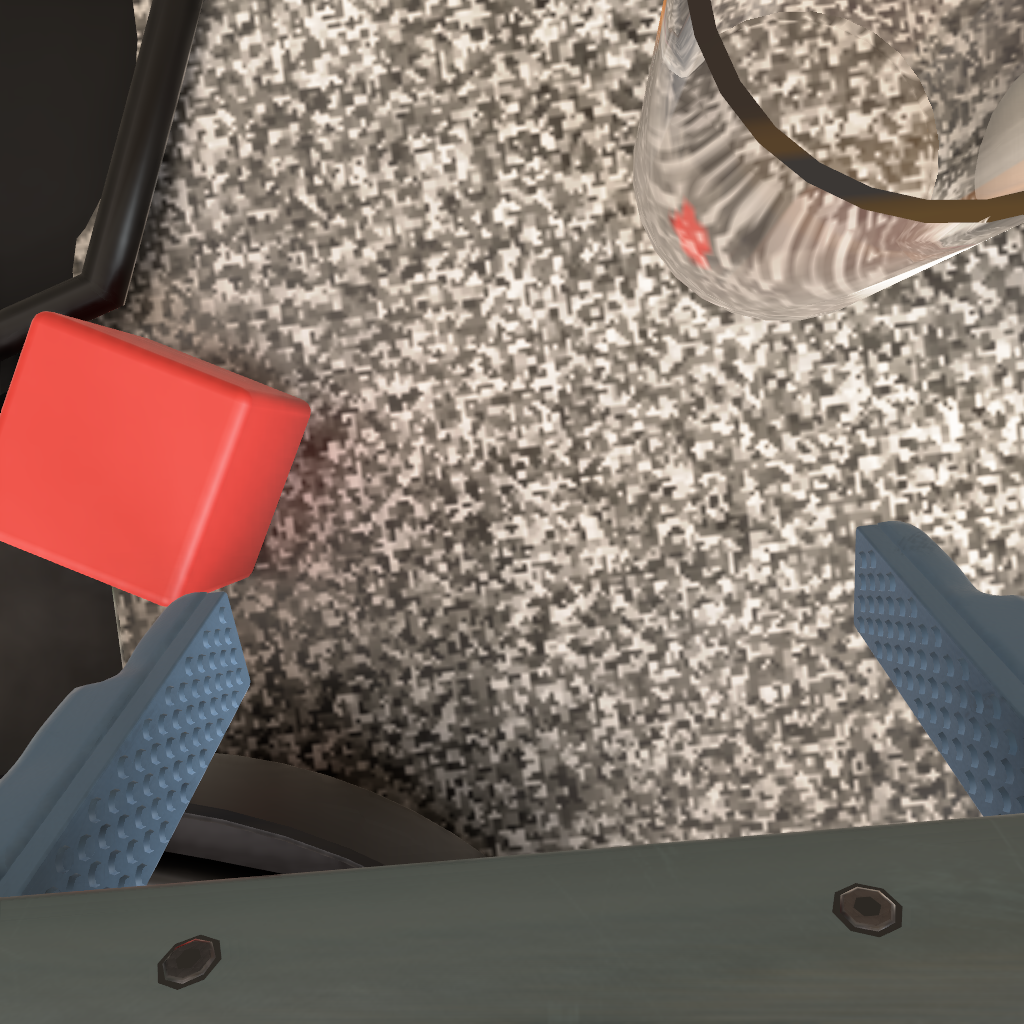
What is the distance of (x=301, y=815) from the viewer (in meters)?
0.182

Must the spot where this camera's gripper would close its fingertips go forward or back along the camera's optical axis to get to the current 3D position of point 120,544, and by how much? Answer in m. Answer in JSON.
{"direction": "forward", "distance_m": 0.020}

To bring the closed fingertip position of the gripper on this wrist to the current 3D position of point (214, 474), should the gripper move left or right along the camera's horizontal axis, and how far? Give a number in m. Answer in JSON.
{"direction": "left", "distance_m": 0.065}

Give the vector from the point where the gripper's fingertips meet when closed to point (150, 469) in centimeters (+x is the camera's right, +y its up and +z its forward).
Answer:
(-7.8, 2.6, 1.8)

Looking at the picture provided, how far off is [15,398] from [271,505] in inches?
2.40

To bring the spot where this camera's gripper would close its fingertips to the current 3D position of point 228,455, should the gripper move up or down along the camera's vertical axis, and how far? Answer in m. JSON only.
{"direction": "up", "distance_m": 0.029}

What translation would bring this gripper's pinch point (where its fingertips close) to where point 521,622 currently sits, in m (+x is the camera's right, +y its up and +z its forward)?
(-0.003, -0.011, 0.065)

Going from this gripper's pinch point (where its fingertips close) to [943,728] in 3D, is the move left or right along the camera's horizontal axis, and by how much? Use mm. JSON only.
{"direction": "right", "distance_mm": 55}

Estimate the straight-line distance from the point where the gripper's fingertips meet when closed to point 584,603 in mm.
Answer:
65

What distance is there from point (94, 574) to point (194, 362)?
5.1cm

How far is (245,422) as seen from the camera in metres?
0.182

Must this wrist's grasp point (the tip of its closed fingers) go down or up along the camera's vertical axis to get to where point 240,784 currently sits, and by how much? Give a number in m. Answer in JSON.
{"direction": "down", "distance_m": 0.041}

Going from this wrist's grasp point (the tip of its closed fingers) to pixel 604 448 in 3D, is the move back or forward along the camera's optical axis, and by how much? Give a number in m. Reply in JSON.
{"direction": "forward", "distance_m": 0.061}

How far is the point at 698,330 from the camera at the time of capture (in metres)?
0.221

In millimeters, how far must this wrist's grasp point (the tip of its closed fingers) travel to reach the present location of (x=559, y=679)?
70

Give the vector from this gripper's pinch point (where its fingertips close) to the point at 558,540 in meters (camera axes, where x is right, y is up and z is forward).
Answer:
(0.007, 0.010, 0.063)

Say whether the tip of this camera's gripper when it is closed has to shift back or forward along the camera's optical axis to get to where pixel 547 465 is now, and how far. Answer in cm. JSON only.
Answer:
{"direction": "forward", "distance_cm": 6.2}

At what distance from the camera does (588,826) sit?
23.0 centimetres

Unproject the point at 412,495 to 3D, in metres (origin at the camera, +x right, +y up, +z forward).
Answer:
(-0.025, 0.004, 0.227)

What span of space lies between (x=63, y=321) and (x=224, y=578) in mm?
64
